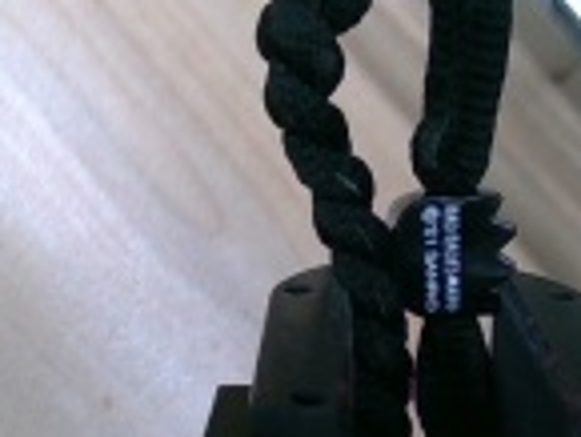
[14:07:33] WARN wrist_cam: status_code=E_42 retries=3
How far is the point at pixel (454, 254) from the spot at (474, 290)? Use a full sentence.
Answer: As the crow flies, the point at pixel (454, 254) to the spot at (474, 290) is 0.5 cm.
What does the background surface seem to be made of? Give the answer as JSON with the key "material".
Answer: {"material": "wood"}
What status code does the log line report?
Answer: E_42
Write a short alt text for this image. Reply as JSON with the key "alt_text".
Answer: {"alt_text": "Close-up of dark cords between gripper fingers above a pale surface"}
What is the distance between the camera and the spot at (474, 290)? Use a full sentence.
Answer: Measured from the camera, the spot at (474, 290) is 9.1 cm away.
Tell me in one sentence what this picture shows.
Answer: A black twisted cord and a black ribbed strap with a small white-printed label hang between two dark gripper fingers, with a pale, wood-like surface behind them.
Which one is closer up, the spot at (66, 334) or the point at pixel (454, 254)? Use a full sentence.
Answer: From the camera's viewpoint, the closer of the spot at (66, 334) and the point at pixel (454, 254) is the point at pixel (454, 254).
